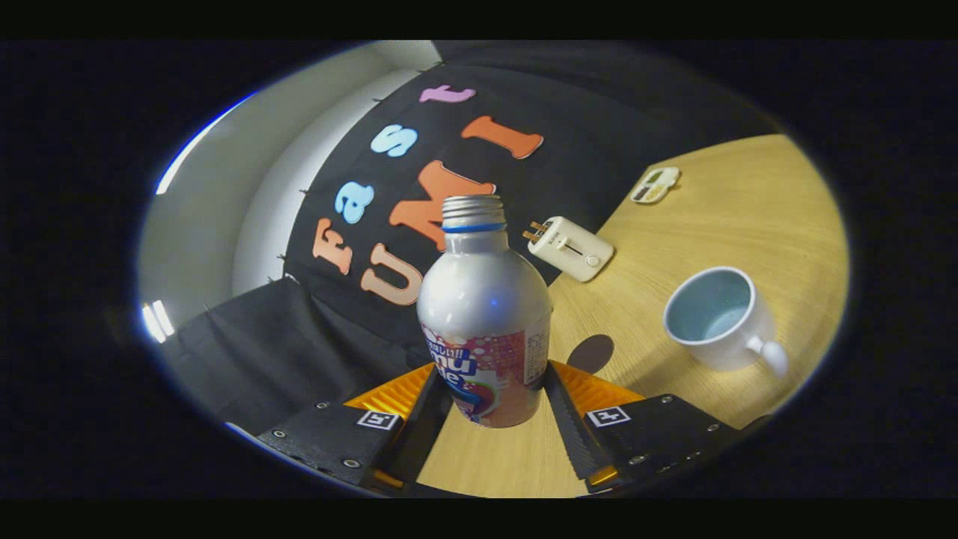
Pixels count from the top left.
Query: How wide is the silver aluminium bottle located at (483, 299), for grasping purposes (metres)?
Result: Close to 0.062m.
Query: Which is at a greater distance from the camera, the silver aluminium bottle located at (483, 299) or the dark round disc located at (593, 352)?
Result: The dark round disc sits farther back.
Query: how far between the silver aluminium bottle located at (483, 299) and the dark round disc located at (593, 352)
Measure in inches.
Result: Close to 12.6in.
